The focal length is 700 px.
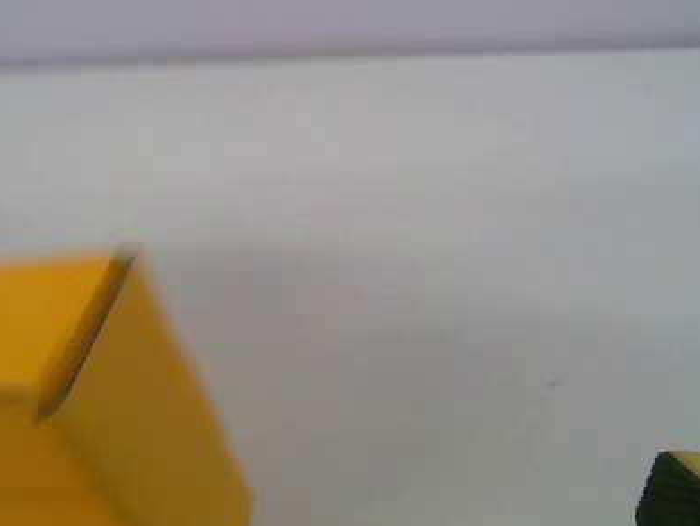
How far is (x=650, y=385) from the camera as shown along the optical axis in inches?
13.08

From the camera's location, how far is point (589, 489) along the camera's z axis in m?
0.304

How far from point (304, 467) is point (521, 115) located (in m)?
0.274

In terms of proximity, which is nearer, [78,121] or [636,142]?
[636,142]

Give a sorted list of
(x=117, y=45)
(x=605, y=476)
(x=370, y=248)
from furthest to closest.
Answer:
1. (x=117, y=45)
2. (x=370, y=248)
3. (x=605, y=476)

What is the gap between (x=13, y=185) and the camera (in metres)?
0.471

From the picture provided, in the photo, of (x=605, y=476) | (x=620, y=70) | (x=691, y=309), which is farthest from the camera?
(x=620, y=70)

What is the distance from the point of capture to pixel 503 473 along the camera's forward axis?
1.020ft

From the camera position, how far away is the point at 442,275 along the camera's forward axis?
38.5 centimetres

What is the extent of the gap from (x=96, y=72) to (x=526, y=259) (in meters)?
0.384

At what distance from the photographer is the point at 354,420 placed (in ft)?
1.090

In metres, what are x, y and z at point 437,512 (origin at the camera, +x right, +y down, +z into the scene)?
(0.036, 0.104, 0.302)

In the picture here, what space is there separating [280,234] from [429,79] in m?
0.174

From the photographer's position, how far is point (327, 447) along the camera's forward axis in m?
0.324

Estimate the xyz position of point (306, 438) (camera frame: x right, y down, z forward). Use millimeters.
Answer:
(-21, 81, 328)

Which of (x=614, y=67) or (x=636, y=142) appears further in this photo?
(x=614, y=67)

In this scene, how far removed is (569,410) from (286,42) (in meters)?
0.341

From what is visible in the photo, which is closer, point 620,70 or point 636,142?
point 636,142

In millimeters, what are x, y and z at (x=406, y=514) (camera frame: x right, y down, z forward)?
(23, 105, 302)

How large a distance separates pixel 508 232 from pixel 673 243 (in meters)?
0.084

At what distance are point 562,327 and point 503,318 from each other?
0.028 meters

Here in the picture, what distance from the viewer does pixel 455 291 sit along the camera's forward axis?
1.235 feet

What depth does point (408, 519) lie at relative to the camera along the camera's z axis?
0.301m
